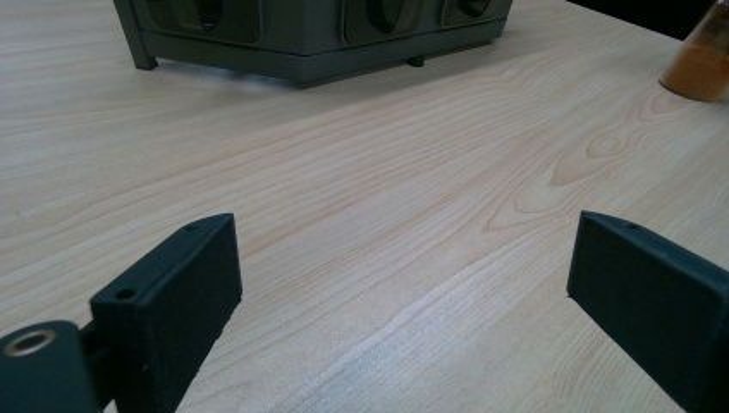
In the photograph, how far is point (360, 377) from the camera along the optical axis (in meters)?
0.149

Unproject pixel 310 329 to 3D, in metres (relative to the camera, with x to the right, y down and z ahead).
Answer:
(-0.024, 0.053, 0.162)

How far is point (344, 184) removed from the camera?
23.4cm

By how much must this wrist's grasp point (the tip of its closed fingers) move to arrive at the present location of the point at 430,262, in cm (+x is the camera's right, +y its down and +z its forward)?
(2.5, 2.1, 8.3)

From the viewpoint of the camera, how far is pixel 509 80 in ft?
1.229

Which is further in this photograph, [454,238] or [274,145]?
[274,145]

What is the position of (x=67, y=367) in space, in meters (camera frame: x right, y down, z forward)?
(-0.040, 0.022, 0.050)

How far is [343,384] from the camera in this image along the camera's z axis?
0.147 metres

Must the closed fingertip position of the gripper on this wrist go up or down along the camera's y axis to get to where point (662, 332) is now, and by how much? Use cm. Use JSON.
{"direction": "down", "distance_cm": 1.7}

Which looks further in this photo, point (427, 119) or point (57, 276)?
point (427, 119)

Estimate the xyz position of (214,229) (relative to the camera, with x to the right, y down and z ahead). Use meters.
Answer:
(-0.033, 0.005, 0.082)

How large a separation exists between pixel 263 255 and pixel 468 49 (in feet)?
1.165

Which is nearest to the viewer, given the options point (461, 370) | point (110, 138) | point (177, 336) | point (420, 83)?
point (177, 336)

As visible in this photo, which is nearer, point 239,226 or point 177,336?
point 177,336

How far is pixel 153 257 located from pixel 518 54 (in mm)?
458

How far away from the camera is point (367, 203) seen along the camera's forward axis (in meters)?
0.223

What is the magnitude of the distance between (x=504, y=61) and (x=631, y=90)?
134 millimetres

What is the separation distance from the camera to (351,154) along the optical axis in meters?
0.258

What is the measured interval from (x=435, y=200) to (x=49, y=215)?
212 millimetres

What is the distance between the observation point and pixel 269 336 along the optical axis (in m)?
0.158

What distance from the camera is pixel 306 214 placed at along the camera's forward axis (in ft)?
0.695

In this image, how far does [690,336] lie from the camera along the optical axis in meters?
0.067

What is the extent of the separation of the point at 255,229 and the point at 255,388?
0.083 meters

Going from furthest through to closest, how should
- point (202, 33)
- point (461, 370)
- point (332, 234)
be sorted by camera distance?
1. point (202, 33)
2. point (332, 234)
3. point (461, 370)

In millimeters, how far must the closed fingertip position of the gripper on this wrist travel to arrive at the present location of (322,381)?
74

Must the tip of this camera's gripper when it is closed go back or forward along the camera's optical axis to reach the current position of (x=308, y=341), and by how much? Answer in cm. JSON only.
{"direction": "forward", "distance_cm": 4.4}

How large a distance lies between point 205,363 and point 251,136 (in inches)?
6.34
